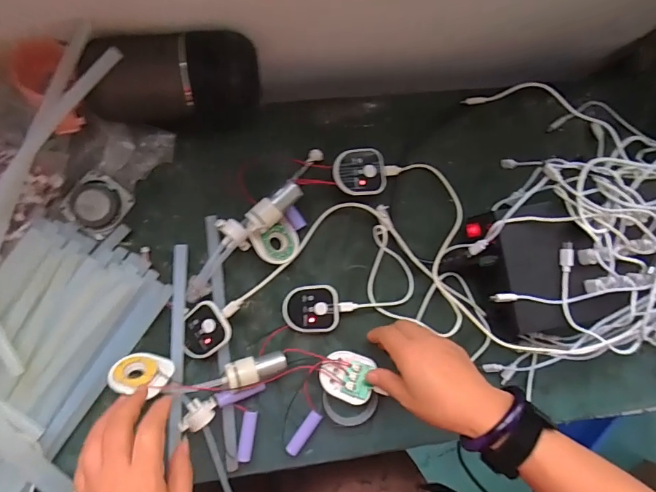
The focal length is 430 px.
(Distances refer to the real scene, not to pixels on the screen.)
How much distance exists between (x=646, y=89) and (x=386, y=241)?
1.351ft

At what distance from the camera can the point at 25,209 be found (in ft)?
1.411

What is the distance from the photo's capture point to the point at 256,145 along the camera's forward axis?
1.573 ft

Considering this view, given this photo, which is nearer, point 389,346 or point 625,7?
point 389,346

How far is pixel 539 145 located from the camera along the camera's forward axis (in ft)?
1.725

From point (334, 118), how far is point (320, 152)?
44 millimetres

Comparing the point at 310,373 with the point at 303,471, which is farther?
the point at 303,471

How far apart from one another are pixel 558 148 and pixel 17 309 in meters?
0.612

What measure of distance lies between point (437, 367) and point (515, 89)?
1.015 ft

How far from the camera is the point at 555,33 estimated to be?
2.043 feet

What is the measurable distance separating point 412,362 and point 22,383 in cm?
37.2

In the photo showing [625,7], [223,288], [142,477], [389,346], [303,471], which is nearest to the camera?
[142,477]

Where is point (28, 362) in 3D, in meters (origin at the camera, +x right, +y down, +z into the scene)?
(-0.285, 0.111, 0.415)

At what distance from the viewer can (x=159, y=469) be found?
0.335 meters

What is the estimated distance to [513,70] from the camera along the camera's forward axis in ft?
2.243

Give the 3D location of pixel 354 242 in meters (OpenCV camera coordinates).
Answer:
(0.030, -0.004, 0.493)

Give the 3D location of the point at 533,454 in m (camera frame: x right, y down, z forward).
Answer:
(0.160, 0.163, 0.337)

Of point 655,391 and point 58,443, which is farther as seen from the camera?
point 655,391

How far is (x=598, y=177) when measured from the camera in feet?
1.393

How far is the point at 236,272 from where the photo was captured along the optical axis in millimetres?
477

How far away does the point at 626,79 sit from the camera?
573 millimetres

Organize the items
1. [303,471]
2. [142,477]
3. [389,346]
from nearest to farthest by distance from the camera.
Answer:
1. [142,477]
2. [389,346]
3. [303,471]

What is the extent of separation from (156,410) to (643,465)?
1382 mm
